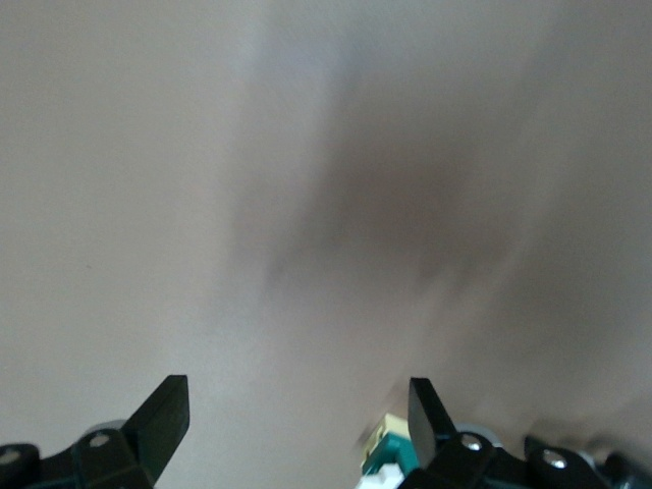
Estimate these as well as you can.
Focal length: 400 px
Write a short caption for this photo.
Gripper over a pale, shadowed surface
How far must the end effector move forward until its tips are level with the spot at (385, 450)? I need it in cm. Number only.
10
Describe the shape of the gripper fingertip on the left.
It is an angular wedge with a flat, slanted face.
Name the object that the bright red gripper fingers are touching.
The gripper fingers are black, not red.
